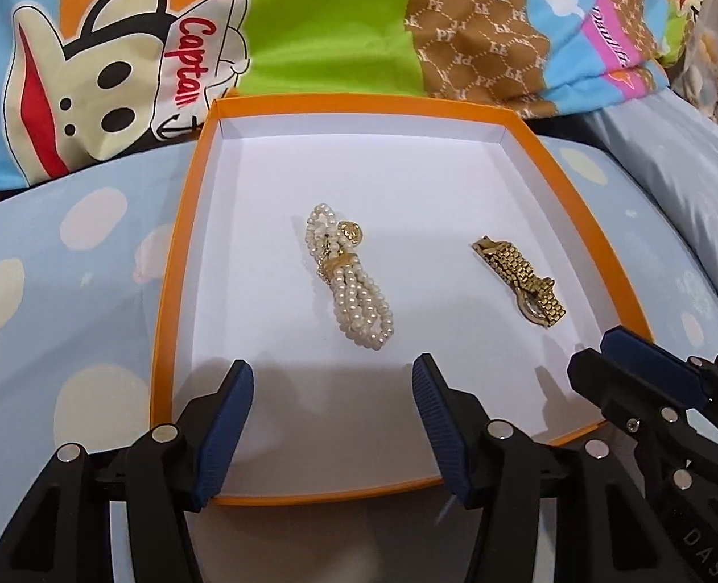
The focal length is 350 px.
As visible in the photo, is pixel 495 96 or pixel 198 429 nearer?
pixel 198 429

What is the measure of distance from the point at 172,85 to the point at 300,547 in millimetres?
288

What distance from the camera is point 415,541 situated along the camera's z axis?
10.0cm

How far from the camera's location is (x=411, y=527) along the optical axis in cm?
10.3

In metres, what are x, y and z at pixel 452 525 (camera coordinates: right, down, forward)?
(0.035, 0.085, 0.104)

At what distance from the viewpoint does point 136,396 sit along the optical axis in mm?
113

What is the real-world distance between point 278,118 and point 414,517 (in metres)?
0.22

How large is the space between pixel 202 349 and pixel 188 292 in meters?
0.03

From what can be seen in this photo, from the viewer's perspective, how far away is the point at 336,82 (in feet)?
0.76

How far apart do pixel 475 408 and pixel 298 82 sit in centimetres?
24.6

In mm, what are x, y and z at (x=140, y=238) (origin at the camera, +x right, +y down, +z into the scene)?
(-111, -26, 153)

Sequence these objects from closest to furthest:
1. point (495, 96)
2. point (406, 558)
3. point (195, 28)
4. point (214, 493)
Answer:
point (214, 493) → point (406, 558) → point (195, 28) → point (495, 96)

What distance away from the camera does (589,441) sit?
0.225 feet

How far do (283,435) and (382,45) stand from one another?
0.889 ft

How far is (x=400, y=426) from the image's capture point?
12.3 cm

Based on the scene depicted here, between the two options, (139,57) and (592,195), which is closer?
(139,57)

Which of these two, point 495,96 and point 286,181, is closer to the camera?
point 286,181

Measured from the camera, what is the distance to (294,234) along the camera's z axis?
0.543 feet

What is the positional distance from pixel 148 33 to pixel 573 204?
0.31 metres

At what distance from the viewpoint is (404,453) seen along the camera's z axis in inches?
4.63

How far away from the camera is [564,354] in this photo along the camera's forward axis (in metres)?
0.15

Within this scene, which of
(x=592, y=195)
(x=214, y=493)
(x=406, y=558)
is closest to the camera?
(x=214, y=493)

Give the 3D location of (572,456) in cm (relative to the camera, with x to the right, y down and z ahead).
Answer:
(5.4, 4.2, 6.9)
